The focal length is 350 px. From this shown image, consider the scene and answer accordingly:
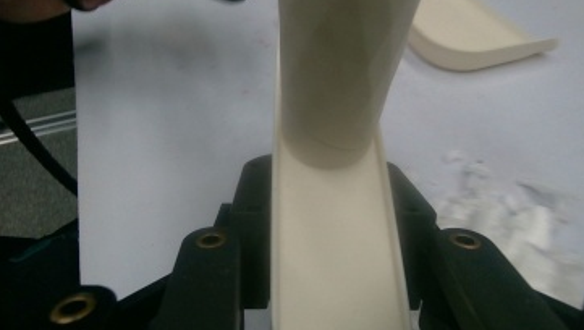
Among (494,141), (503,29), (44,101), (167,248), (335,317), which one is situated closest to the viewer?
(335,317)

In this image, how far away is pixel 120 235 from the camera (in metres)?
0.174

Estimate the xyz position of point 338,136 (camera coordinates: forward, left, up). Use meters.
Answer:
(0.086, -0.011, 0.007)

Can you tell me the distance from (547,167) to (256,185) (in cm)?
19.7

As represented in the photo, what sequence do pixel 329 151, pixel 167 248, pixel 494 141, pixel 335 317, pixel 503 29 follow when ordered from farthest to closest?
pixel 503 29, pixel 494 141, pixel 167 248, pixel 329 151, pixel 335 317

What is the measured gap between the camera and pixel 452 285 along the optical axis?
62 millimetres

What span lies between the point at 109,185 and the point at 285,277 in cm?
15.8

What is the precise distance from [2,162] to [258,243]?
4.262 ft

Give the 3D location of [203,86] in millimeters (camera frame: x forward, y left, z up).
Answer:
(246, 62, 55)

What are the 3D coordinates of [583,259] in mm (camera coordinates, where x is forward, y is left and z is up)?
(170, -142, -46)

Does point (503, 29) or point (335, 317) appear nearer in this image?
point (335, 317)

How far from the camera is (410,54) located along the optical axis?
27.5cm

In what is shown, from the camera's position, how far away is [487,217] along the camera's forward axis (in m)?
0.184

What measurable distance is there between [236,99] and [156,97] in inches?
2.17

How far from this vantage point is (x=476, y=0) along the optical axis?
32.6 centimetres

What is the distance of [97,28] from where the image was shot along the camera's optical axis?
0.290 m

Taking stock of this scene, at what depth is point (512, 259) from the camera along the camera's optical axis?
0.170 meters

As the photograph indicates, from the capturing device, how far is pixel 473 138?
0.723ft

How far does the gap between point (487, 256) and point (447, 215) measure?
126mm

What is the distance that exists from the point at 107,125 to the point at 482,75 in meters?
0.264

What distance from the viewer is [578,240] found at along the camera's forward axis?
0.176 meters

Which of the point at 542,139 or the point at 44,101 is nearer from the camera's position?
the point at 542,139

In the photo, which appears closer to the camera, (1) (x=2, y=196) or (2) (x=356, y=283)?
(2) (x=356, y=283)
